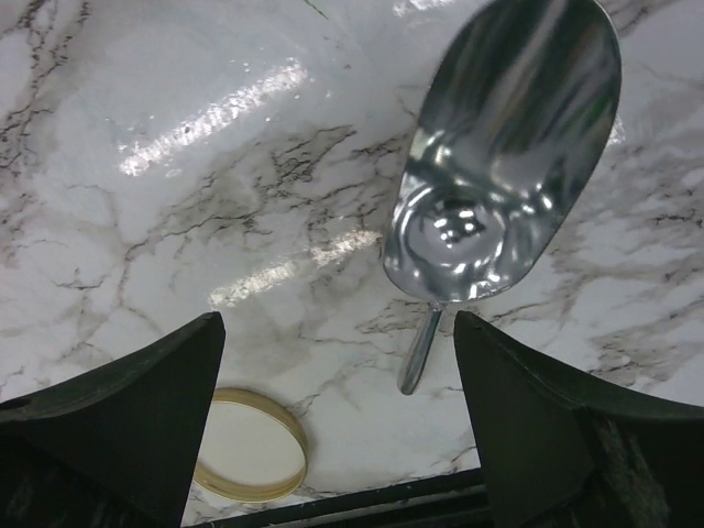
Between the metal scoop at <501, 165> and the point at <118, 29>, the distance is 6.5 in.
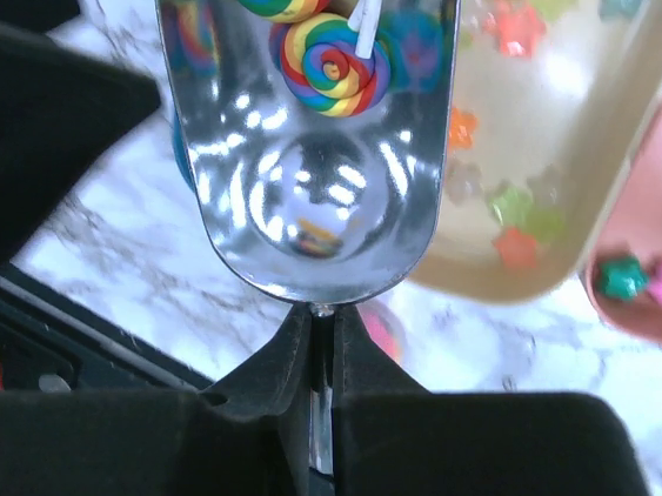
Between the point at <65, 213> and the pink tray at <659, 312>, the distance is 14.3 in.
